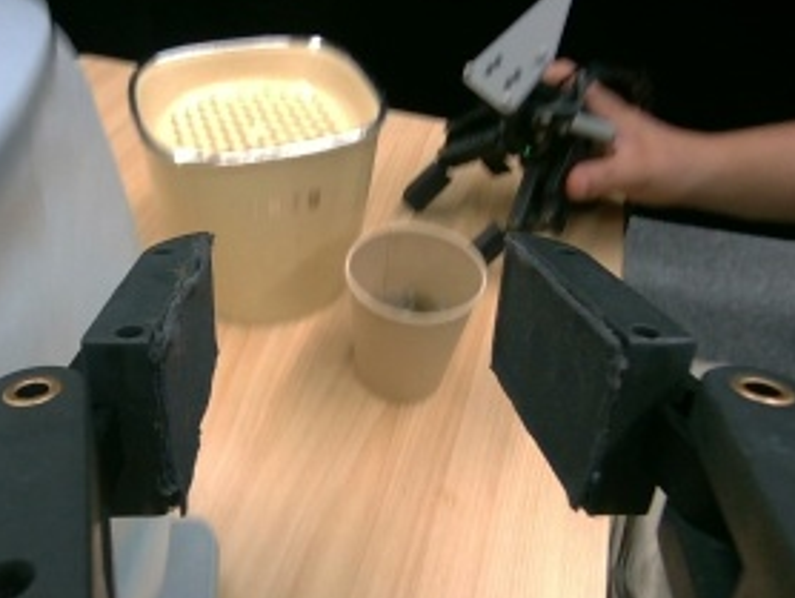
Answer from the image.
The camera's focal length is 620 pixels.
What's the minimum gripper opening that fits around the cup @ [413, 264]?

About 6.0 cm, judging by the image.

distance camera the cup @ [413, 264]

Somewhere near 36.2 cm.

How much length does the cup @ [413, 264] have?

I'd say 10.1 cm.

